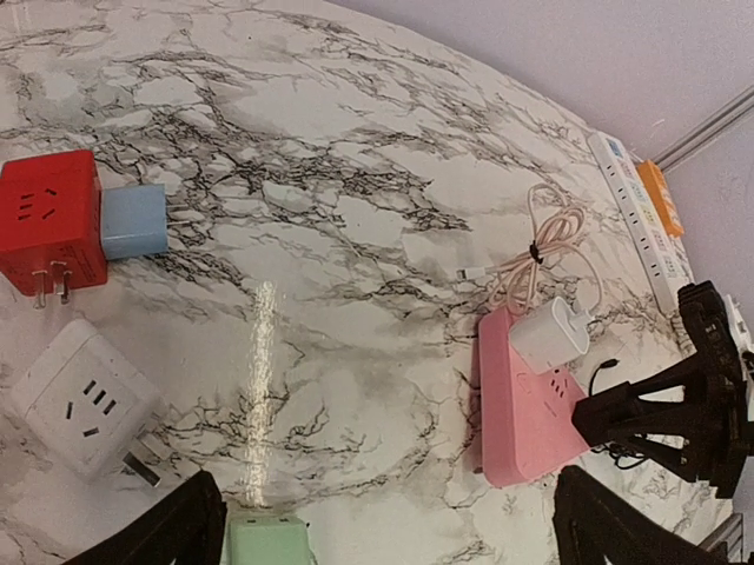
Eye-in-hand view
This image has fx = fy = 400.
If the arm must approach the white plug near (550,336) from the side without crossing over the red cube adapter in the image, should it come from the right or left?
a) right b) left

a)

If the pale blue plug near (134,217) were nudged slightly rightward in the image, would it get farther sideways from the white plug near (550,336)?
a) no b) yes

a)

If you spun the picture half a turn, which of the white plug near (550,336) or the red cube adapter would sit higher in the frame?
a) the white plug b) the red cube adapter

a)

If one arm comes in from the left edge of the photo and another from the right, which arm is farther from the red cube adapter, right or left?
a) left b) right

b)

